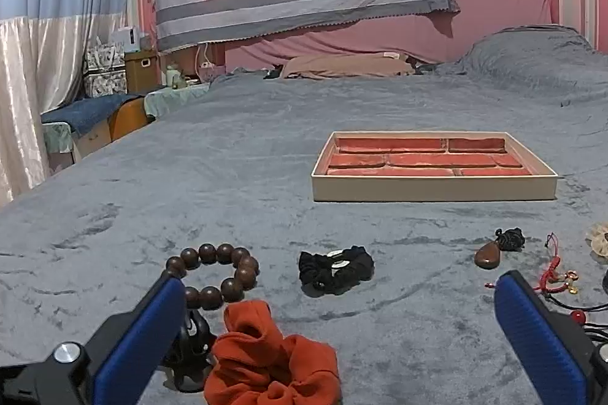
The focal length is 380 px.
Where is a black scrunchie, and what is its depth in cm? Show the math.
Location: (318, 273)
Endpoints: (299, 273), (373, 265)
Size in the image = sqrt((373 - 299)^2 + (273 - 265)^2) = 74 px
Physical size: about 6.7 cm
Distance from the camera = focal length * physical size / size in the image = 380 * 6.7 / 74 = 34.4 cm
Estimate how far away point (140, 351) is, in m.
0.075
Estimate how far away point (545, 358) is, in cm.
7.2
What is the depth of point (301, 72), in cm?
180.2
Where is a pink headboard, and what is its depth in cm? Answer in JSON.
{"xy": [491, 7], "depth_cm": 197.8}
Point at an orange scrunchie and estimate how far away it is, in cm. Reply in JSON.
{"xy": [270, 384], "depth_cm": 19.1}
